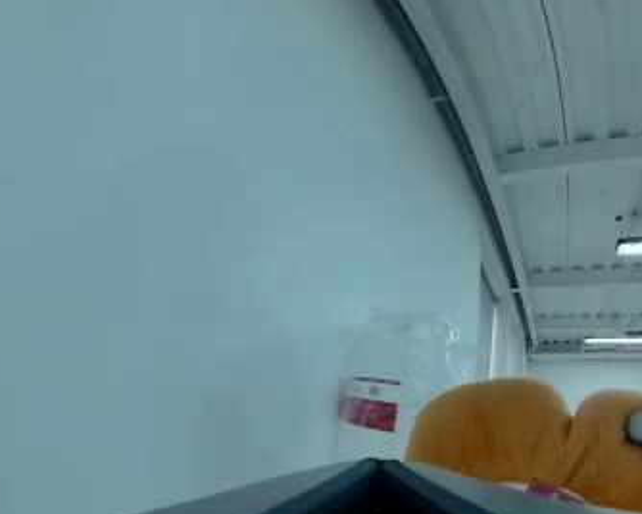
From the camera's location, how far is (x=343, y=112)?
2.708 feet

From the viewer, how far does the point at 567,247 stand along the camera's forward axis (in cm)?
229.2

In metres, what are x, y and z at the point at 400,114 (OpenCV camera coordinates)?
(0.303, -0.590, 1.138)

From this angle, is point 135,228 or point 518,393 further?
point 135,228

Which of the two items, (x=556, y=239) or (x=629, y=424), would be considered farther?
(x=556, y=239)

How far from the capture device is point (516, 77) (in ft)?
4.321

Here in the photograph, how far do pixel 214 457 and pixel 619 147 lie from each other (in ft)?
7.816

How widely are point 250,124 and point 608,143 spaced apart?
6.762 feet

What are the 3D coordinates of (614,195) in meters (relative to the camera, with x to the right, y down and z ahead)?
(2.199, -0.621, 1.604)

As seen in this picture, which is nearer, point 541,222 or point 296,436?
point 296,436

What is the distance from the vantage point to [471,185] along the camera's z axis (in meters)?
1.912

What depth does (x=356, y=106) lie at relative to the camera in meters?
0.888

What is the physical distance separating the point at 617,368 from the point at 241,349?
5.894 meters

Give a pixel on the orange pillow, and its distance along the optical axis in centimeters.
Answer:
[562,447], 13.7 centimeters

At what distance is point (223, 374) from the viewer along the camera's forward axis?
449 millimetres

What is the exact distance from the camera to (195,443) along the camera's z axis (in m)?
0.382

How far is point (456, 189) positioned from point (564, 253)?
1.882 meters

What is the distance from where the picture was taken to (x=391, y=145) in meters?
1.021
